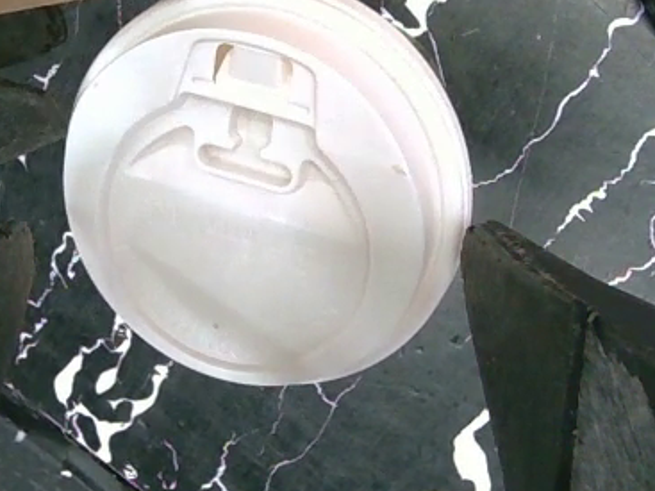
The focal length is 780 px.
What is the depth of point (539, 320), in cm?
10.7
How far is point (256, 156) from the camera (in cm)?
15.1
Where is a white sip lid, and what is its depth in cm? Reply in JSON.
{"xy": [266, 158], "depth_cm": 15.0}
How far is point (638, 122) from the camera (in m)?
0.25
